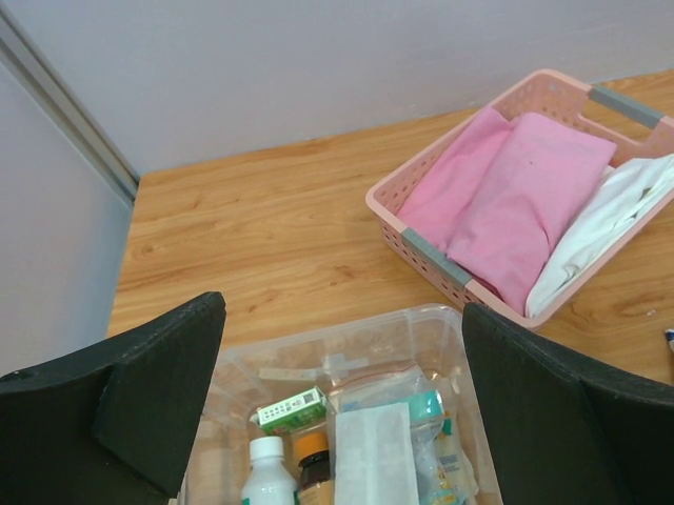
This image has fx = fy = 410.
| the box at 260,374 offset from the jaw tips along pointing direction | 6.4 centimeters |
| the box at 260,374 lateral displacement from the gripper axis | 7.1 centimeters to the left |
| the white bottle left or right of hand | left |
